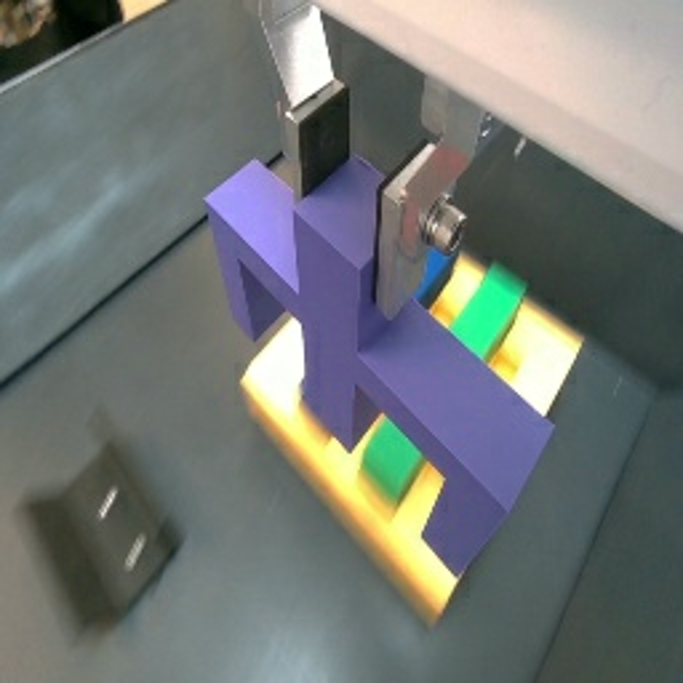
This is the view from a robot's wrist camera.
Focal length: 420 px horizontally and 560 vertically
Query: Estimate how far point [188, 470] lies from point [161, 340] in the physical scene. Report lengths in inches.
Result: Looks like 5.4 in.
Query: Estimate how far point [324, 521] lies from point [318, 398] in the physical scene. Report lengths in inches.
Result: Looks like 8.2 in.
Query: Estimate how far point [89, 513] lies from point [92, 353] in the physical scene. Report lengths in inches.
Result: Looks like 6.2 in.
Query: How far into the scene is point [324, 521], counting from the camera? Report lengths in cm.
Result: The depth is 38.8 cm.
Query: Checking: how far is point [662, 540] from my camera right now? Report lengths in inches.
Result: It's roughly 12.7 in from the lens.
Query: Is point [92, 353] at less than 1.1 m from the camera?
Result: Yes
